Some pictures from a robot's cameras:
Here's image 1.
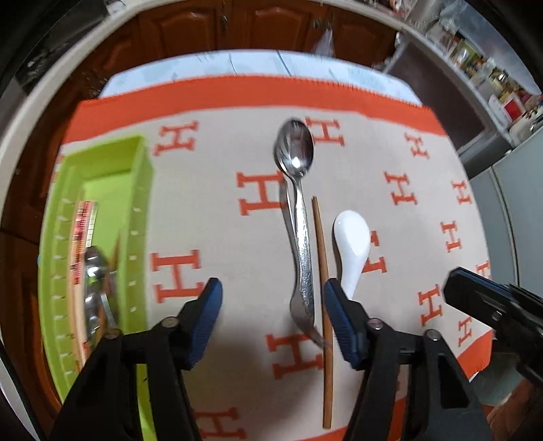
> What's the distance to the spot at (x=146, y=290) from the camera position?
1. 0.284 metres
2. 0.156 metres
2. 0.156 metres
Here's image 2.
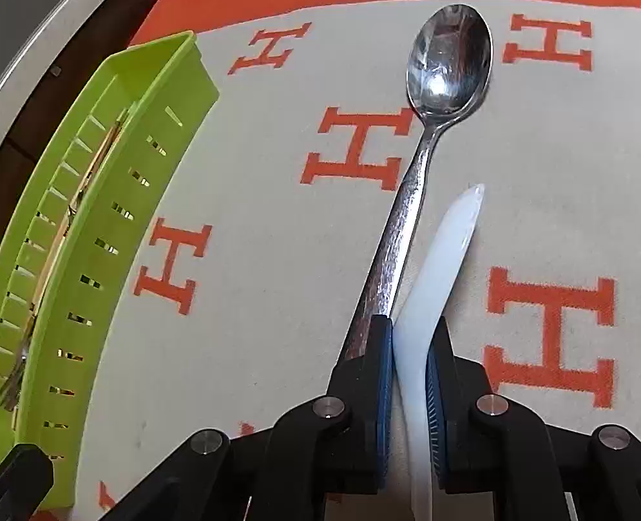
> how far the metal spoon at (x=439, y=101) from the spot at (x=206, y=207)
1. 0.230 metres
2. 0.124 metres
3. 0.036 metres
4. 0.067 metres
2. 0.124 metres
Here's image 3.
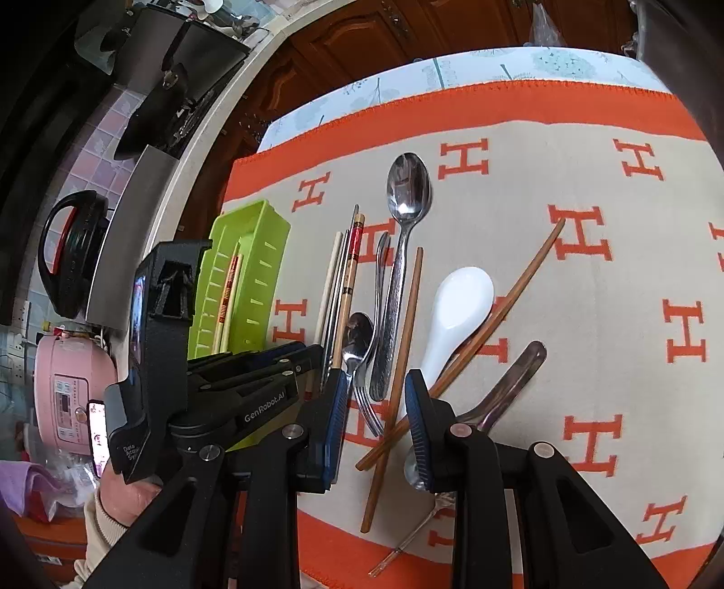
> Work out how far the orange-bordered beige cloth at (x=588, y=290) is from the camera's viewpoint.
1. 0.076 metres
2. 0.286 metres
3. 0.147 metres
3. 0.147 metres
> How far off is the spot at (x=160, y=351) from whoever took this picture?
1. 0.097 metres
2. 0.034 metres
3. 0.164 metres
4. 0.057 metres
1. 0.097 metres
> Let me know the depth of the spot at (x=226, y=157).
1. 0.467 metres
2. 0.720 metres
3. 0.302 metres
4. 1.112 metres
1. 0.467 metres
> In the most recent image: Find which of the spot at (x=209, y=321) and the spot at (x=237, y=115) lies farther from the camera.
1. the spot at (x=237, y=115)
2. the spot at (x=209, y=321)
1. the spot at (x=237, y=115)
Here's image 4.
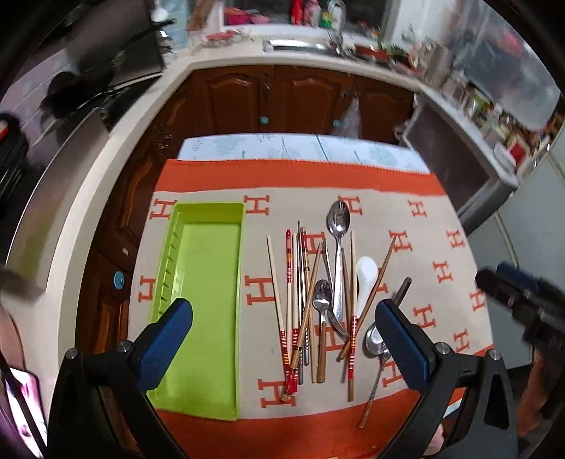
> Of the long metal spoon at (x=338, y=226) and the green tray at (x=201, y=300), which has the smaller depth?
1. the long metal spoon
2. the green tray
2. the green tray
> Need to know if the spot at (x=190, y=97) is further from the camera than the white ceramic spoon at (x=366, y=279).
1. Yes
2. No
1. Yes
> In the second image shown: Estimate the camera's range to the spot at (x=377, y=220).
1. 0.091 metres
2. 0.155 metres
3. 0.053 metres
2. 0.155 metres
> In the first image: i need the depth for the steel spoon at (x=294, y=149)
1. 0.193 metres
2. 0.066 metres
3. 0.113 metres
1. 0.193 metres
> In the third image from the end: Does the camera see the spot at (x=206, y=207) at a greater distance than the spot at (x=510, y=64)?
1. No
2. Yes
2. Yes
